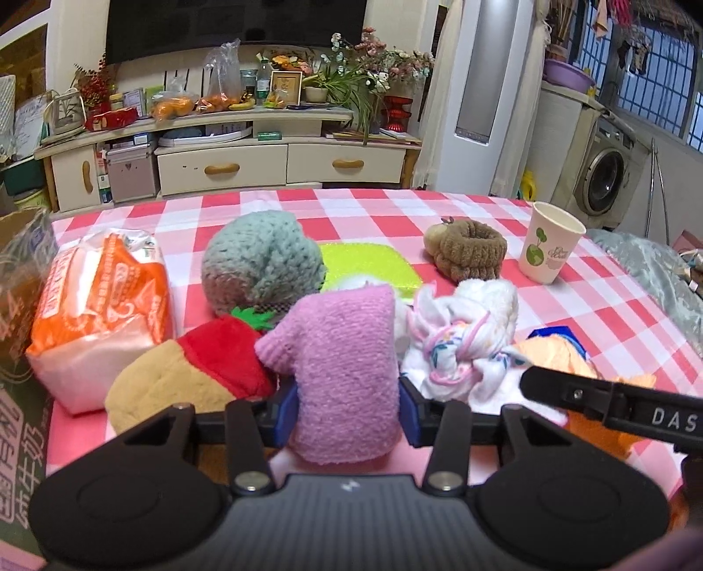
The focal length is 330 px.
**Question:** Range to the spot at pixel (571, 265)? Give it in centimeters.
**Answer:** Maybe 38.1 centimeters.

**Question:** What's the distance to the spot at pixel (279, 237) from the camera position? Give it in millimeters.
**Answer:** The depth is 180 millimeters.

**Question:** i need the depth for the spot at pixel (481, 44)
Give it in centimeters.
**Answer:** 92.8 centimeters or so.

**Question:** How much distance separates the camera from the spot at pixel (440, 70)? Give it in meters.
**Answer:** The depth is 1.074 meters.

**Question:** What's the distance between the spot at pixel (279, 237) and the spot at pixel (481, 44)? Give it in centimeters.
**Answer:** Close to 139.9 centimeters.

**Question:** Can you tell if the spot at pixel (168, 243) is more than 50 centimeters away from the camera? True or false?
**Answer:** False

